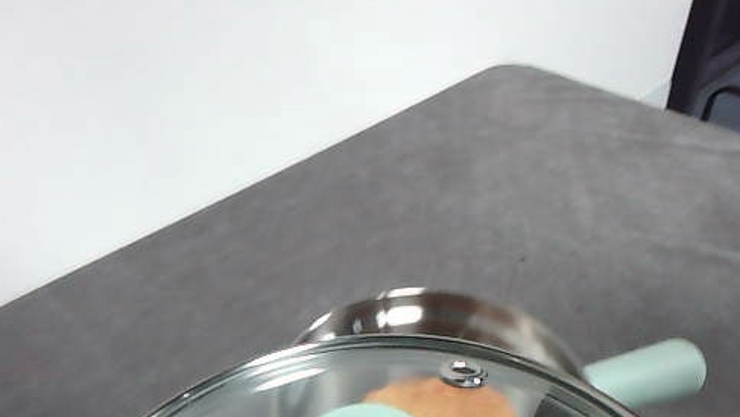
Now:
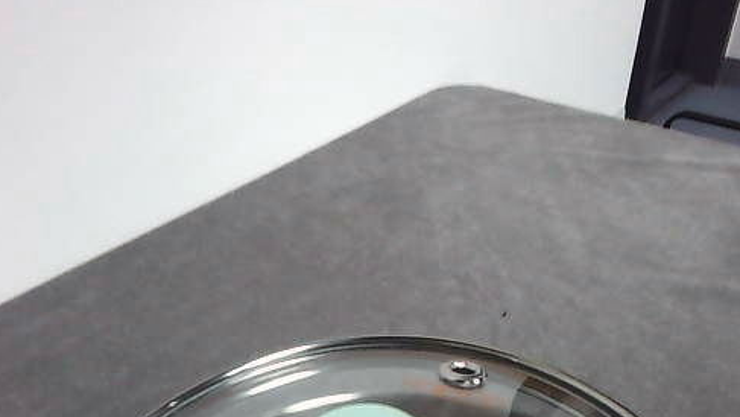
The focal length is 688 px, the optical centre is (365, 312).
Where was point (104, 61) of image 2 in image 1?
[240, 53]
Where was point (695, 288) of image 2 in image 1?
[671, 248]
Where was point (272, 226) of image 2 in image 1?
[352, 181]
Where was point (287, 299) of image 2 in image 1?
[364, 237]
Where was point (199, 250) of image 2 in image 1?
[298, 197]
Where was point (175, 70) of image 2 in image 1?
[288, 58]
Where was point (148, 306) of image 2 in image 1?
[263, 237]
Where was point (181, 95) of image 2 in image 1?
[291, 76]
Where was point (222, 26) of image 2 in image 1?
[324, 23]
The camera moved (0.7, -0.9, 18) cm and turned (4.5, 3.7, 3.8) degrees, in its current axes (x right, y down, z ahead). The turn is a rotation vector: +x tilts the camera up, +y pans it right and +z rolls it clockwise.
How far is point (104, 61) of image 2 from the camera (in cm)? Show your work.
Match in image 1: (240, 53)
Lens distortion: small
Without the rotation = (240, 53) rotated by (-4.5, -3.7, -3.8) degrees = (182, 120)
Disparity in x = 182 - 104 = 78 px
Pixels from centre = 182 - 365 = -183 px
Depth = (focal length · move right - pixels from centre · move ahead) / disparity = (688 · 0.7 - (-183) · 18) / 78 = (481.6 - (-3294)) / 78 = 3775.6 / 78 = 48.4 cm
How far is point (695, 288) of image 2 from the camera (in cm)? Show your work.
Match in image 1: (671, 248)
Lens distortion: small
Without the rotation = (671, 248) rotated by (-4.5, -3.7, -3.8) degrees = (615, 285)
Disparity in x = 615 - 695 = -80 px
Pixels from centre = 615 - 365 = 250 px
Depth = (focal length · move right - pixels from centre · move ahead) / disparity = (688 · 0.7 - 250 · 18) / (-80) = (481.6 - 4500) / (-80) = -4018.4 / (-80) = 50.2 cm
